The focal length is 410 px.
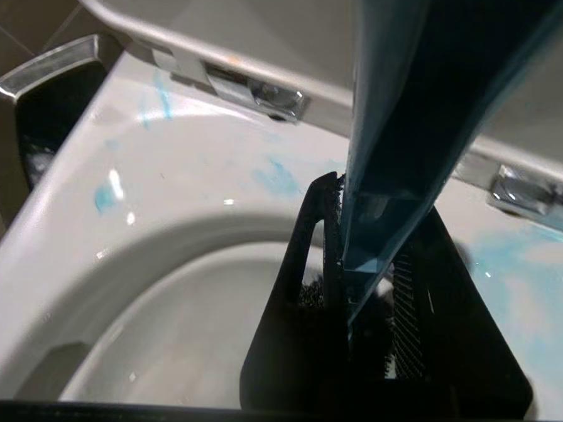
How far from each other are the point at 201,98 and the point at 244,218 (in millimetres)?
85

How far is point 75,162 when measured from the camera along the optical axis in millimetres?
269

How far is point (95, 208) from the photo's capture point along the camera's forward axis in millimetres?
258

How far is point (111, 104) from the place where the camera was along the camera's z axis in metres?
0.280

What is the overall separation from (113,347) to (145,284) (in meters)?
0.046

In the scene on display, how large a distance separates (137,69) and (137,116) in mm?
36

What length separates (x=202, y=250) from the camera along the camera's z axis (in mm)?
273

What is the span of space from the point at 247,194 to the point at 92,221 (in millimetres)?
94

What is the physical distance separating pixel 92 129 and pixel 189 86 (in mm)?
68

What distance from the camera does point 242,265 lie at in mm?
271

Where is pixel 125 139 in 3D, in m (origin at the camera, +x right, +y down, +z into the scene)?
(-0.097, -0.046, 0.270)

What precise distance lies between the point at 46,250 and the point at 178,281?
0.252 ft

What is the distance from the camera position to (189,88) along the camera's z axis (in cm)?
27.5

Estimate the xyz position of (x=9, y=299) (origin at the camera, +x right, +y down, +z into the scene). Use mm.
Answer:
(-152, 50, 248)

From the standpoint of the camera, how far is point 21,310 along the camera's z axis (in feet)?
0.804

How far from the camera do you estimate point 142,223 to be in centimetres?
25.0

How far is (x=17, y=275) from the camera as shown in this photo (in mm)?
251

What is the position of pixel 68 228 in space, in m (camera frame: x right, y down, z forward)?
(-0.125, 0.010, 0.256)
